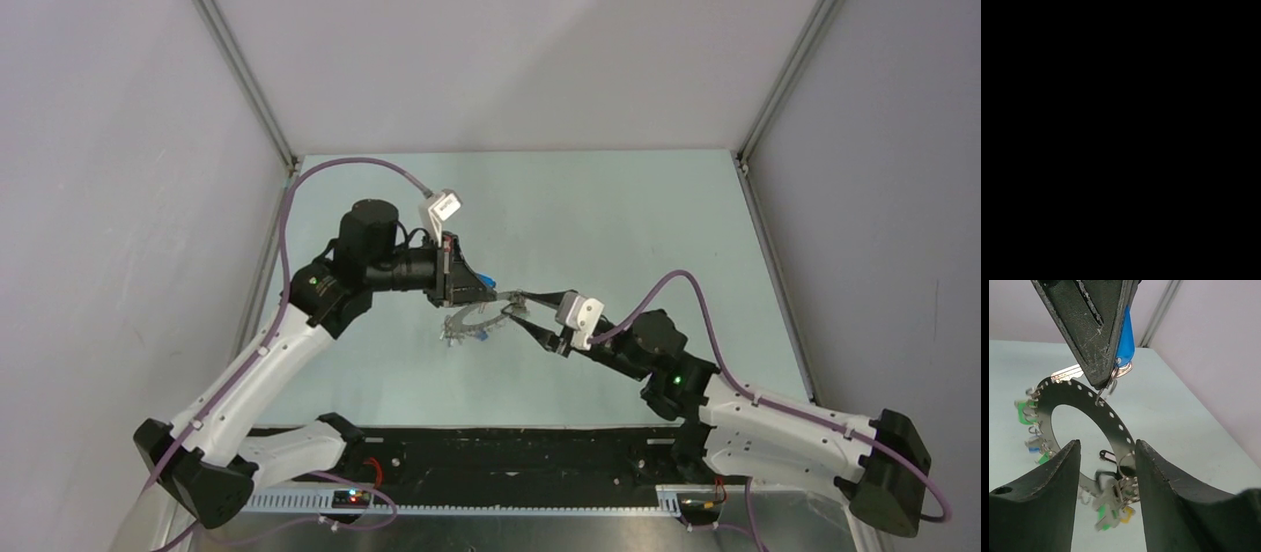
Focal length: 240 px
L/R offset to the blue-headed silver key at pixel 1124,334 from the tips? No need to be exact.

Right: 10mm.

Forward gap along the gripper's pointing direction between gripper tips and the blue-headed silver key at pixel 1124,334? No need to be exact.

50mm.

